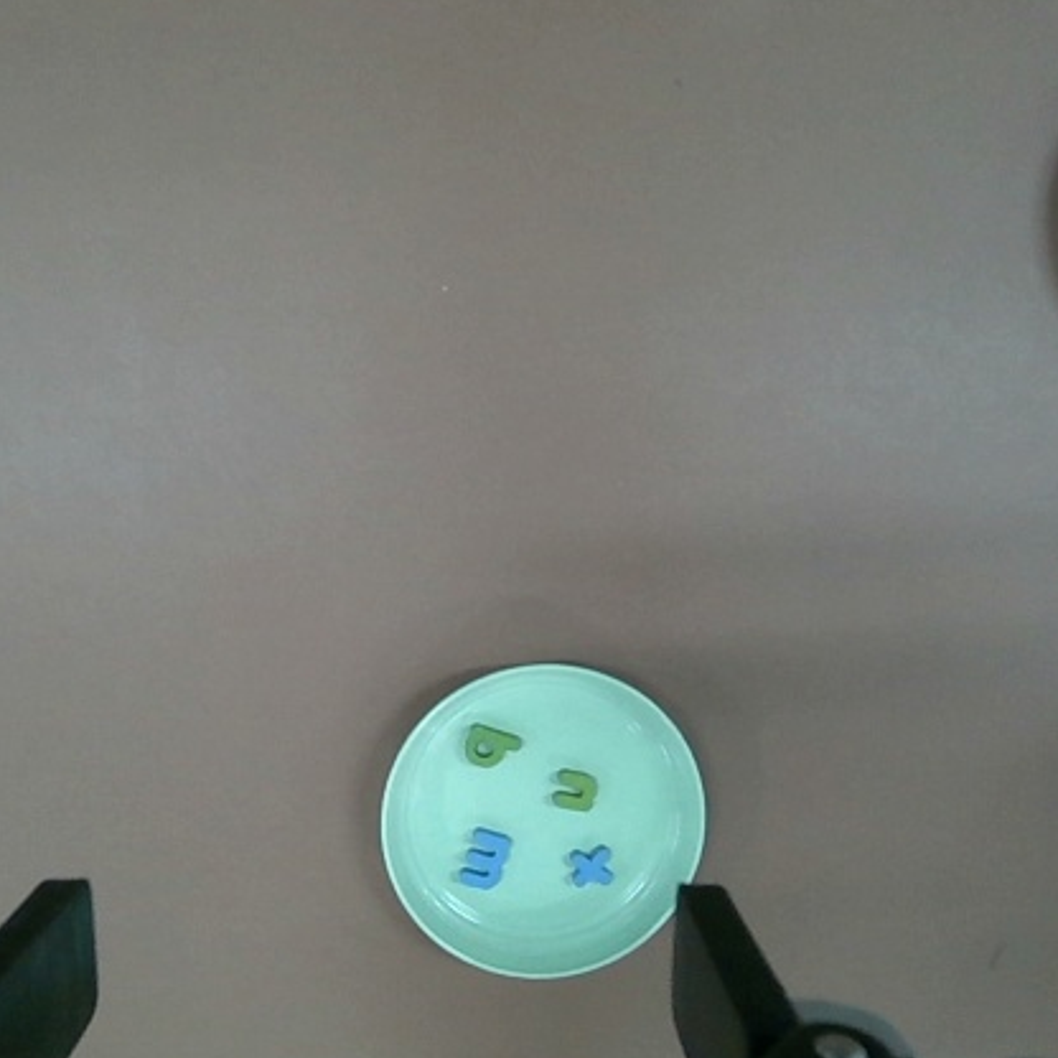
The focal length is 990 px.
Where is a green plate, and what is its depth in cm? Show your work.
Pixel: (542, 810)
Edge pixels: (429, 935), (658, 707)
Apparent size = √((658 - 429)² + (935 - 707)²) = 323 px
True size ≈ 20.1 cm
Depth = focal length × true size / apparent size = 990 × 20.1 / 323 = 61.6 cm
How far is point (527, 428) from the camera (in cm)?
60.9
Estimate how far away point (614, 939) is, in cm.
62.1
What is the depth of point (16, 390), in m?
0.591
